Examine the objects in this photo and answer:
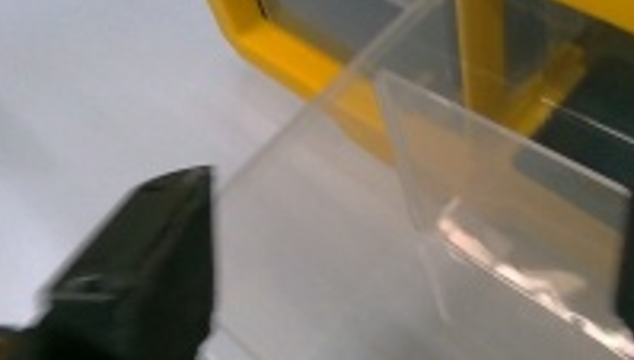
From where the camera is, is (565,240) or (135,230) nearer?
(135,230)

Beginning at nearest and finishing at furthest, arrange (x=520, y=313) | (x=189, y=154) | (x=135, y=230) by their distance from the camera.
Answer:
(x=135, y=230) → (x=520, y=313) → (x=189, y=154)

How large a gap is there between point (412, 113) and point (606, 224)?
0.170 ft

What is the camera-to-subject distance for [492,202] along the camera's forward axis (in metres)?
0.178

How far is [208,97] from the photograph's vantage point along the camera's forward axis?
0.319 m

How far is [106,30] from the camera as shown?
367mm

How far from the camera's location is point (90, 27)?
14.62 inches

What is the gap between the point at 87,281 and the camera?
0.070 metres

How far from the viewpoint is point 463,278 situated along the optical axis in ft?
0.773

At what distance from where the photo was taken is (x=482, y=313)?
0.744 ft

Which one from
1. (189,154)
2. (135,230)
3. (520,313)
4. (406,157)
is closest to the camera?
(135,230)

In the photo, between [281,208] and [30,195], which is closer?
[281,208]

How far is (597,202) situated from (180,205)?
92mm

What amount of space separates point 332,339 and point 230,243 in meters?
0.086

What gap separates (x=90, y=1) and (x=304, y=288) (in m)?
0.253

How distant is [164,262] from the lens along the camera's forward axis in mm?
76

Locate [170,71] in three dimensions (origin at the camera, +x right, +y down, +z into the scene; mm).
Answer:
(-70, -52, 336)

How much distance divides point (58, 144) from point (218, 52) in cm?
8.5

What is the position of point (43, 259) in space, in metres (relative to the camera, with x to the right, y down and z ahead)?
(-0.110, 0.032, 0.285)

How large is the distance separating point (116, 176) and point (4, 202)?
0.052 metres

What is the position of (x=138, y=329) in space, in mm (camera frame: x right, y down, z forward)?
(-17, 15, 69)

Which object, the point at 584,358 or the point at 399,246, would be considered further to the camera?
the point at 399,246

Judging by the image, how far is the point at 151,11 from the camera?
36.8 centimetres
